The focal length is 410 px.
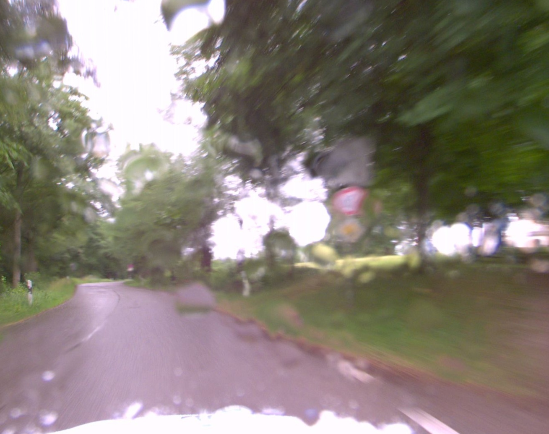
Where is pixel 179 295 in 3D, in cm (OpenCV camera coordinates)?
(-479, 382, 1942)

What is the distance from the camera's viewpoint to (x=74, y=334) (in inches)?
315

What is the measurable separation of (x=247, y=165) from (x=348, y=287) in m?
3.88

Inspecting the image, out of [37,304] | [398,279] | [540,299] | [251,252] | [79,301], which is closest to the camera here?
[540,299]

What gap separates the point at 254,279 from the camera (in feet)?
63.7

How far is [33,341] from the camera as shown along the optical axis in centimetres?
710

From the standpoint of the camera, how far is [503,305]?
7.23 metres

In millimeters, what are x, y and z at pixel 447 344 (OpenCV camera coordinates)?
(2491, 1880, 6370)

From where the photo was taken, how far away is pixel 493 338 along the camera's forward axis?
6387mm

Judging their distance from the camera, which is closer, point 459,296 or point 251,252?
point 459,296

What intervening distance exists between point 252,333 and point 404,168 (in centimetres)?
510

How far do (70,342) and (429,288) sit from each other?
23.3 feet

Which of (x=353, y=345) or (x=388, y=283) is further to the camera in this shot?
(x=388, y=283)

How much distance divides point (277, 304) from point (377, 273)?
2817 millimetres

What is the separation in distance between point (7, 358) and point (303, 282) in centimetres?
949

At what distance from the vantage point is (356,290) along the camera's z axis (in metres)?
9.51

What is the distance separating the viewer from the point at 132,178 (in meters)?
39.4

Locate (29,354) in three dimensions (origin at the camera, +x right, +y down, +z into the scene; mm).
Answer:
(-4134, 2274, 6083)

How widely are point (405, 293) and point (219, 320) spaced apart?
4.46m

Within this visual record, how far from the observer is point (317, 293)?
35.1 feet

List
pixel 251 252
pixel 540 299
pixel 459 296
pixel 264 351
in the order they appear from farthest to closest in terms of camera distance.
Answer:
pixel 251 252
pixel 459 296
pixel 540 299
pixel 264 351

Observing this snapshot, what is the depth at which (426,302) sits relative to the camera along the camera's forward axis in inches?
313

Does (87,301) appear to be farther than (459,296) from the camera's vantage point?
Yes
